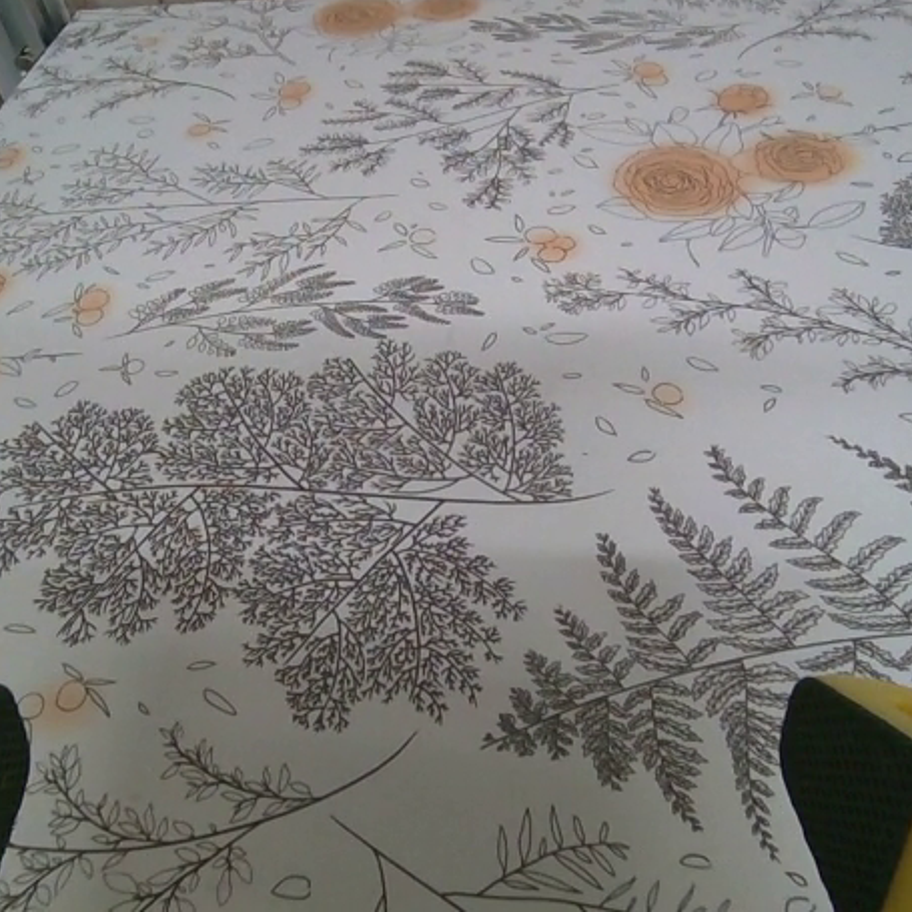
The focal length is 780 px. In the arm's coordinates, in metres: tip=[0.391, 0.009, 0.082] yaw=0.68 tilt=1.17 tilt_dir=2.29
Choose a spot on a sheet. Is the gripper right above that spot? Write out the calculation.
Sheet: pixel (403, 405)
Where the gripper would land: (433, 850)
Offset right in the picture ≈ -0.003 m
Offset up in the picture ≈ 0.106 m
Picture right, in the arm's axes = (cos(yaw), sin(yaw)) = (cos(0.68), sin(0.68)) = (0.778, 0.629)
Picture up, in the arm's axes = (-sin(yaw), cos(yaw)) = (-0.629, 0.778)
Move = offset right * picture right + offset up * picture up = -0.003 * (0.778, 0.629) + 0.106 * (-0.629, 0.778) = (-0.069, 0.081) m
New position = tip + move = (0.391, 0.009) + (-0.069, 0.081) = (0.322, 0.090) m
Length of the move = sqrt((-0.069)^2 + 0.081^2) = 0.106 m
Lined up (within 0.02 m)? 0.106 >= 0.02, so no
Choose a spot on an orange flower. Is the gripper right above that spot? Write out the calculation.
Orange flower: pixel (670, 181)
Where the gripper would land: (433, 850)
Offset right in the picture ≈ 0.088 m
Offset up in the picture ≈ 0.194 m
Picture right, in the arm's axes = (cos(yaw), sin(yaw)) = (cos(0.68), sin(0.68)) = (0.778, 0.629)
Picture up, in the arm's axes = (-sin(yaw), cos(yaw)) = (-0.629, 0.778)
Move = offset right * picture right + offset up * picture up = 0.088 * (0.778, 0.629) + 0.194 * (-0.629, 0.778) = (-0.054, 0.206) m
New position = tip + move = (0.391, 0.009) + (-0.054, 0.206) = (0.337, 0.215) m
Length of the move = sqrt((-0.054)^2 + 0.206^2) = 0.213 m
Lined up (within 0.02 m)? 0.213 >= 0.02, so no
